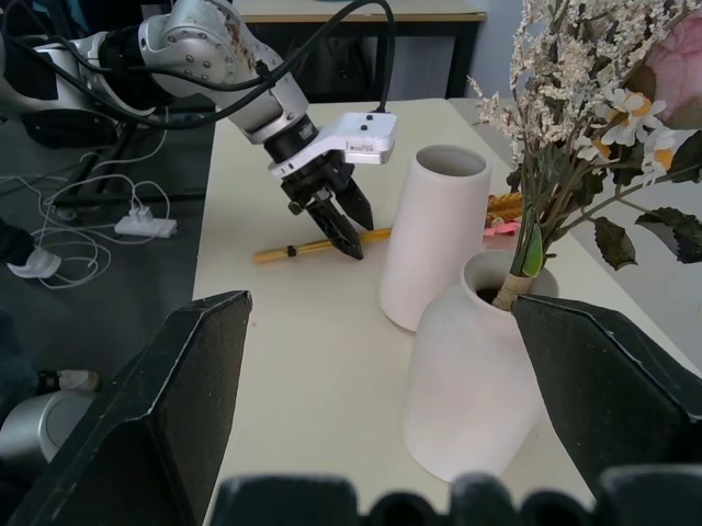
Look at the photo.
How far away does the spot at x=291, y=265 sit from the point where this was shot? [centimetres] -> ~42.1 cm.
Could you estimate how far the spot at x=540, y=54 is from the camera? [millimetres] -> ~168 mm.
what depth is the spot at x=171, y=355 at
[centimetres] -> ~6.6 cm.
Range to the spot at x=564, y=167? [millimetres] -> ~175 mm.
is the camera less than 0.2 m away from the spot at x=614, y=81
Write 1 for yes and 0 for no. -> 1
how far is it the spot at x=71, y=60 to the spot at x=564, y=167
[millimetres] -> ~355 mm.
